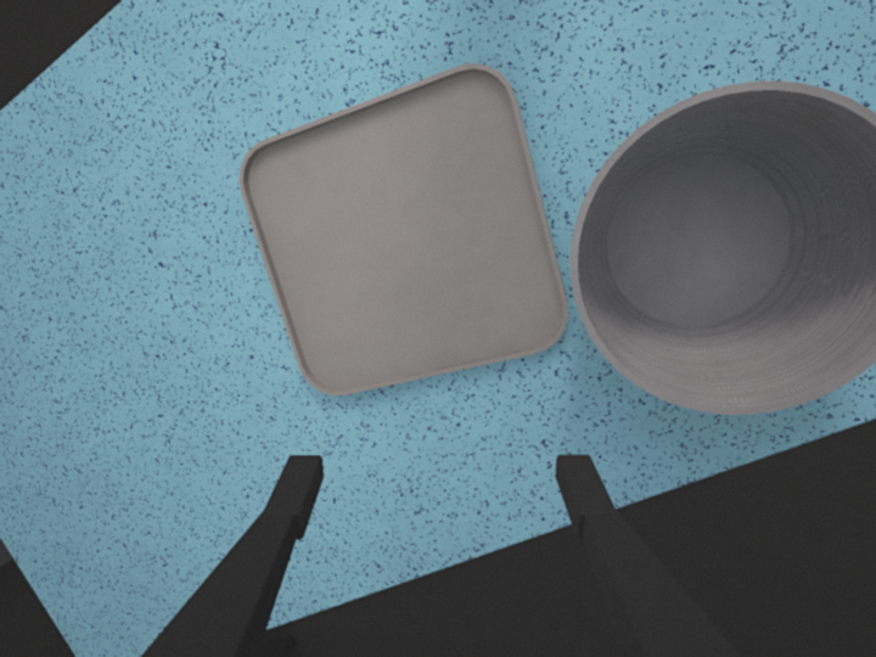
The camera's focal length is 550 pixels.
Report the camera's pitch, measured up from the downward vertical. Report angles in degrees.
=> approx. 19°
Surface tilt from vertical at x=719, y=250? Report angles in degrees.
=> approx. 90°
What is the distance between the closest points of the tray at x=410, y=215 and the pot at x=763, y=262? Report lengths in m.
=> approx. 0.027 meters
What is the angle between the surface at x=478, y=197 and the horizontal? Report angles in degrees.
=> approx. 0°
